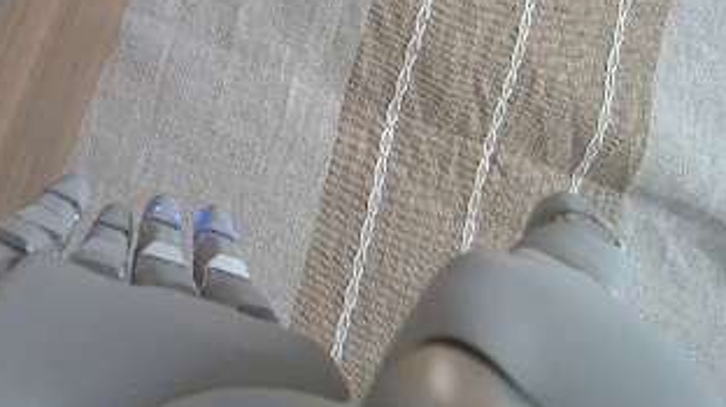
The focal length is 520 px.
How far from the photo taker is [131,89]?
18.12 inches

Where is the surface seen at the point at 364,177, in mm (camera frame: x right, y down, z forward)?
(-4, -25, 540)

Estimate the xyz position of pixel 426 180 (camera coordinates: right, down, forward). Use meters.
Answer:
(0.060, -0.024, 0.562)

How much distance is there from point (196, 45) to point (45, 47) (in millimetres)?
196

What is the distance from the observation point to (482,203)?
1.912ft

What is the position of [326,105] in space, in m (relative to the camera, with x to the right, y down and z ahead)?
(-0.040, -0.093, 0.525)

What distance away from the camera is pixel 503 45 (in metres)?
0.573

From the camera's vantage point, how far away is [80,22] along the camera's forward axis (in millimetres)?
344

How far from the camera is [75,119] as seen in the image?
41.6 centimetres

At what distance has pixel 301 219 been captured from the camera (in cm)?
51.9

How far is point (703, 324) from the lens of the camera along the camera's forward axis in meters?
0.671

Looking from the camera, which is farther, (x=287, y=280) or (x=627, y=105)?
(x=627, y=105)

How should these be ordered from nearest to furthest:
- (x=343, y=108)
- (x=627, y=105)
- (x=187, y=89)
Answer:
(x=187, y=89) < (x=343, y=108) < (x=627, y=105)

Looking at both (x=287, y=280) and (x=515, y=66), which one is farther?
(x=515, y=66)

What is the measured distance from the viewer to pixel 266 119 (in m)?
0.505

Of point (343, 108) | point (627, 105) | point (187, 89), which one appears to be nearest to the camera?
point (187, 89)

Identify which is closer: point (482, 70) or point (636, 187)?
point (482, 70)

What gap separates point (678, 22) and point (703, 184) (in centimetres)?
16.7

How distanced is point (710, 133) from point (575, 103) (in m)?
0.165

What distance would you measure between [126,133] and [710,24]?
646 millimetres

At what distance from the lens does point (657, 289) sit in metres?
0.651

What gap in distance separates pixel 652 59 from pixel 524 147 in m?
0.174

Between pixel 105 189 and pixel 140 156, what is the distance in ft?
0.143
